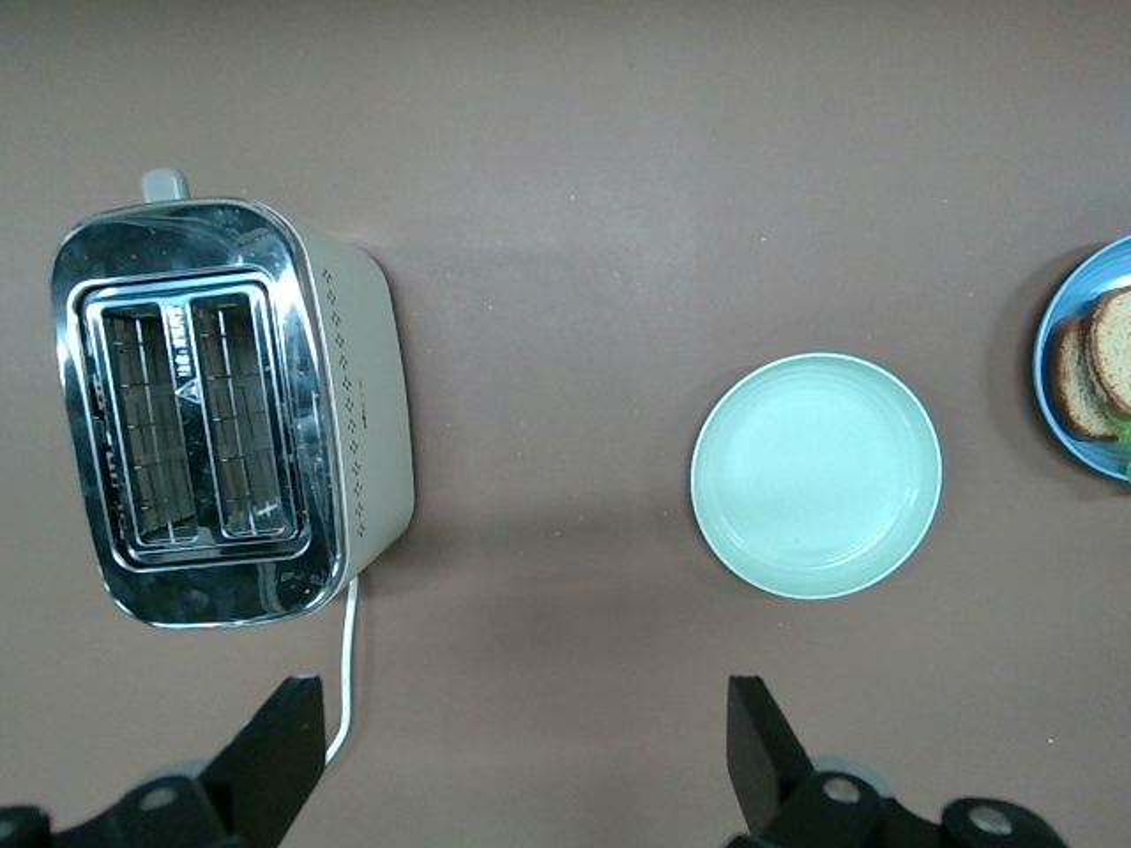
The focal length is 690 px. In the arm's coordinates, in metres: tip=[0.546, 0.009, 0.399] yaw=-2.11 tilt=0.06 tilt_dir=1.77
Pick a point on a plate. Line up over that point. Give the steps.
Plate: pixel (819, 458)
Spot straight below the gripper: (582, 442)
Error right in the image ≈ 0.193 m
Error up in the image ≈ -0.015 m
Image right, in the arm's axes = (cos(yaw), sin(yaw)) = (cos(-2.11), sin(-2.11)) = (-0.513, -0.858)
Image up, in the arm's axes = (-sin(yaw), cos(yaw)) = (0.858, -0.513)
Move = error right × image right + error up × image up = 0.193 × (-0.513, -0.858) + (-0.015) × (0.858, -0.513) = (-0.112, -0.158) m
Goal = tip + move = (0.546, 0.009) + (-0.112, -0.158) = (0.434, -0.149) m
Length of the move = √((-0.112)² + (-0.158)²) = 0.194 m
Lined up already (within 0.02 m)? 0.194 ≥ 0.02, so no
